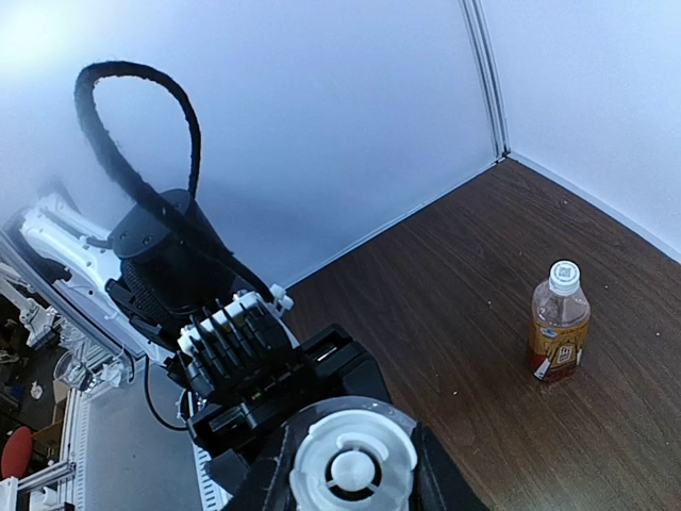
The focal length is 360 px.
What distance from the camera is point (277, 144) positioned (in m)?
0.605

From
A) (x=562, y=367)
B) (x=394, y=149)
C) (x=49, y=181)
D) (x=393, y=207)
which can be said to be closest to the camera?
(x=562, y=367)

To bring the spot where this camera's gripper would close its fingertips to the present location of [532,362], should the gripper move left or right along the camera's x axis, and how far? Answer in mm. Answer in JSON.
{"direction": "right", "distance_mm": 231}

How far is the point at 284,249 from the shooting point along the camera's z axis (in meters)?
0.719

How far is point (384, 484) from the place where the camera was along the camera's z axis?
7.2 centimetres

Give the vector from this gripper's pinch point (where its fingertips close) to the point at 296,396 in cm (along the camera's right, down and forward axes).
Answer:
(-2.5, 1.3, 6.9)

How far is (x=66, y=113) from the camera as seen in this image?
428mm

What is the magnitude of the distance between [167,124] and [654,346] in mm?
798

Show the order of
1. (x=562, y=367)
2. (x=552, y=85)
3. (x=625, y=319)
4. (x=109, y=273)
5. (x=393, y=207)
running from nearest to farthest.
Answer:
(x=109, y=273), (x=562, y=367), (x=625, y=319), (x=552, y=85), (x=393, y=207)

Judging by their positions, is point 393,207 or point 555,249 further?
point 393,207

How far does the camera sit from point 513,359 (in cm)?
44.1

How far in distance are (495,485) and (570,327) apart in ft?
0.671

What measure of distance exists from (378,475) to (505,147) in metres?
0.849

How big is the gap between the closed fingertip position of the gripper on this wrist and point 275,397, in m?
0.079

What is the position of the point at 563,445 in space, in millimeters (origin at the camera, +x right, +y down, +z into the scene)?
(259, 228, 333)

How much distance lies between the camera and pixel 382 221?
0.777m

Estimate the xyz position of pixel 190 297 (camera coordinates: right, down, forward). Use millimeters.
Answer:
(-88, 25, 192)

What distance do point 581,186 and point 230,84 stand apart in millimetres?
670

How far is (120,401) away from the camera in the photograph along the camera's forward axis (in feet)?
2.127

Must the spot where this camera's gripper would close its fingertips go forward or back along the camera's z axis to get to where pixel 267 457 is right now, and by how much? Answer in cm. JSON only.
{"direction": "back", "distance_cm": 1.8}

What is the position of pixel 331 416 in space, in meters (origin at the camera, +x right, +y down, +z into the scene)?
(-0.003, 0.040, 0.082)

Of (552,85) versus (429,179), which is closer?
(552,85)

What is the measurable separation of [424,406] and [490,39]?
2.257ft

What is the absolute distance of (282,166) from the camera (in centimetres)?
62.9

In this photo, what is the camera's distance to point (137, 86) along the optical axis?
462 mm

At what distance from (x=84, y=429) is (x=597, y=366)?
1012 millimetres
